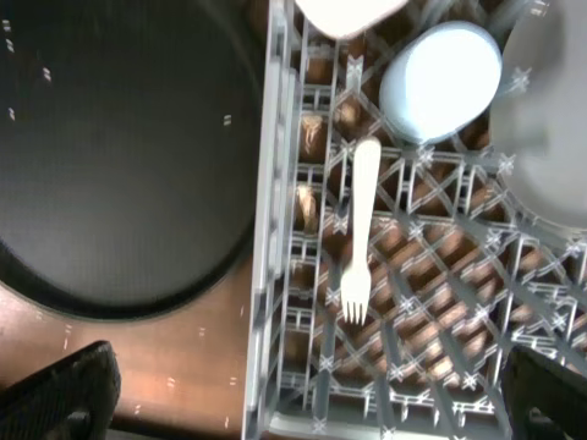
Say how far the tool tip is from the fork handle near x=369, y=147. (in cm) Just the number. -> 25
